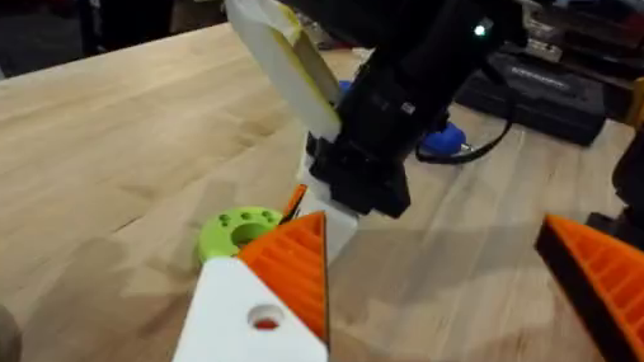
Report the depth value at point (382, 186). I need it in centimeters. Just the number.
27.5
Report the depth value at point (432, 202). I need it in centimeters. Just the number.
51.1
Report the depth value at point (250, 320). I need it in centimeters. Just the number.
10.8
Report the depth value at point (47, 18). I need it in centimeters. Just the number.
280.2
Report the depth value at point (530, 257). I need it in centimeters. Just the number.
45.7
Report the depth value at point (584, 156). I need it in centimeters. Just the number.
67.6
At what distance from the camera does point (629, 64) appear? I need it in centimeters. Just the number.
103.4
